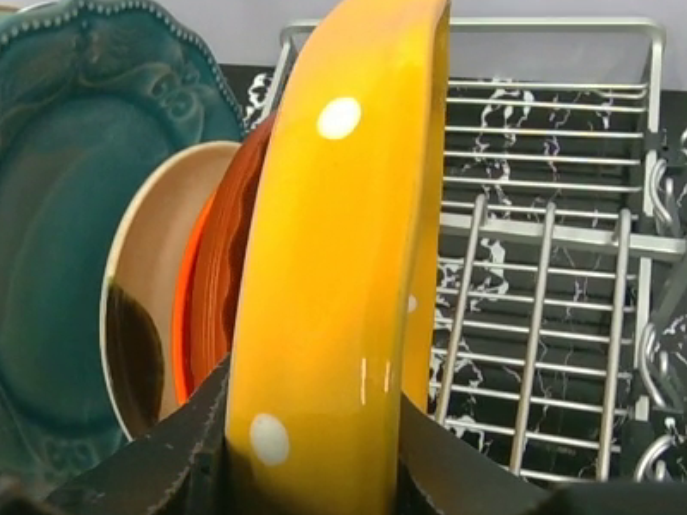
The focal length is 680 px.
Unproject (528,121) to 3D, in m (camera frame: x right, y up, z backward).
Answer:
(0.158, 0.117, -0.592)

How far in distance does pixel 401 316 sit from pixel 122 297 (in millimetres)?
169

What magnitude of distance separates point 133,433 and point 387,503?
6.96 inches

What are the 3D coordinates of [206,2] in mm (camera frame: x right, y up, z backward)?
(-127, 236, -625)

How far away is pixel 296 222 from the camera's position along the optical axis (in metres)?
0.094

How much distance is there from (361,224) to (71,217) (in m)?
0.182

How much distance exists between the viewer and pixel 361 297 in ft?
0.294

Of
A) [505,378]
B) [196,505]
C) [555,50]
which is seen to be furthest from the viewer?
[555,50]

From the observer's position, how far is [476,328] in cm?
51.7

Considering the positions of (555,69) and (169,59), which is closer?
(169,59)

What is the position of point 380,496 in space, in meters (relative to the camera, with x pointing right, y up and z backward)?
(0.005, -0.030, -0.085)

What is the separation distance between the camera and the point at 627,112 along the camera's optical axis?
1.859 feet

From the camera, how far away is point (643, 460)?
329 mm

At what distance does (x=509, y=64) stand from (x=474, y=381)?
0.907ft

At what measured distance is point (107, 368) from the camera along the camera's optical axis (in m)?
0.227

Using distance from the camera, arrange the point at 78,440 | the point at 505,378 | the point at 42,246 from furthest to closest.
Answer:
the point at 505,378
the point at 78,440
the point at 42,246

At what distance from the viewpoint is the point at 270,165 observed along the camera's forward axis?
0.099m

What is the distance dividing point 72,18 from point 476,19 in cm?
40.2

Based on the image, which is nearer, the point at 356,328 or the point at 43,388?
the point at 356,328

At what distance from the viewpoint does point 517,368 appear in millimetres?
495

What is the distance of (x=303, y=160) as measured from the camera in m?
0.097

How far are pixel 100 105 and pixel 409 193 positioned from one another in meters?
0.190

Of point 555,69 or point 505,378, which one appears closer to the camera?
point 505,378
